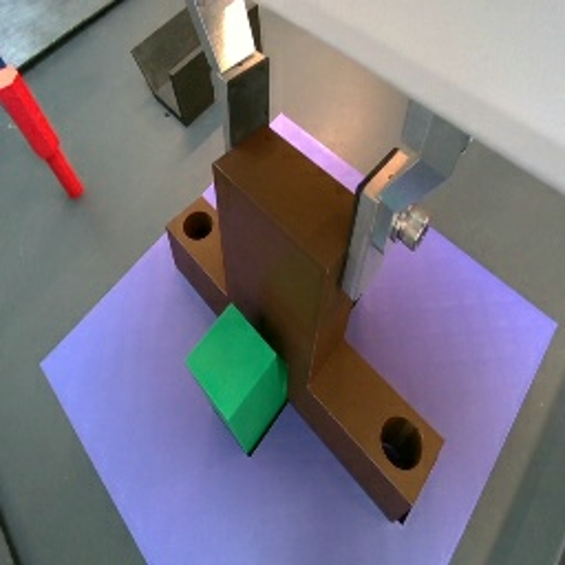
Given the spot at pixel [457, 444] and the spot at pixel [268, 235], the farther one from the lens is the spot at pixel [457, 444].
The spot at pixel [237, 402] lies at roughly fifteen centimetres from the camera.
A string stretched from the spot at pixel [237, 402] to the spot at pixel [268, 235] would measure five centimetres.
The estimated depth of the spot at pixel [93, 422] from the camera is twenty centimetres.
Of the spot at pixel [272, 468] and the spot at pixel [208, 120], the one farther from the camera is the spot at pixel [208, 120].
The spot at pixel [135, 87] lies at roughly forty-one centimetres from the camera.
